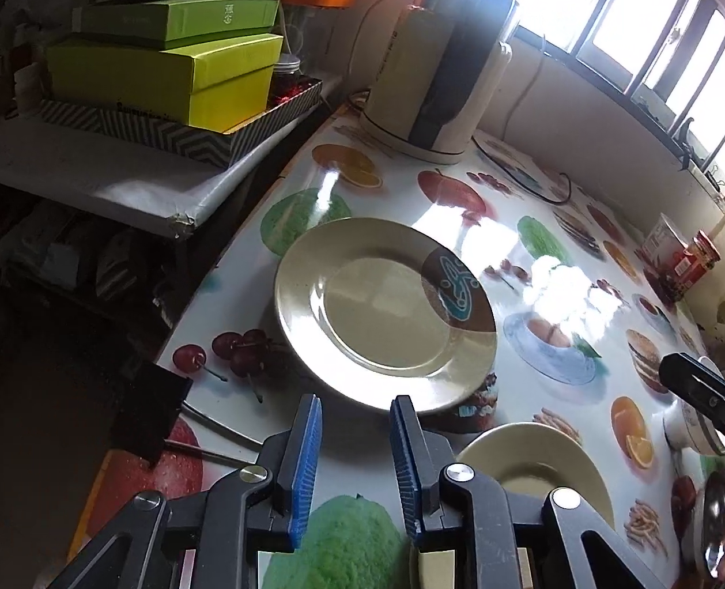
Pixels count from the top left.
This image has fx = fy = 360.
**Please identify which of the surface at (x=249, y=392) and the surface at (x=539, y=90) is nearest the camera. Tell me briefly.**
Should be the surface at (x=249, y=392).

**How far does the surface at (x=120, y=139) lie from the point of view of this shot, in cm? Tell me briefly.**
Its depth is about 28.2cm.

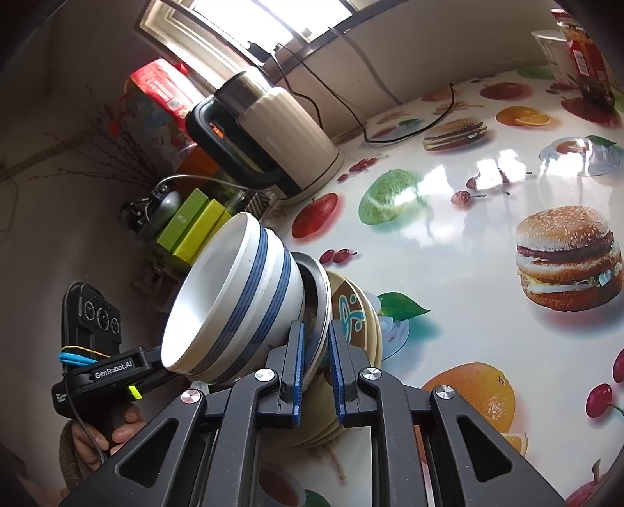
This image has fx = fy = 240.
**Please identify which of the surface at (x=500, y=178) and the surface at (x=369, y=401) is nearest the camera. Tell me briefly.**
Should be the surface at (x=369, y=401).

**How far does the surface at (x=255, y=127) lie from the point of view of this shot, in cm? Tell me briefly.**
Its depth is about 30.7cm.

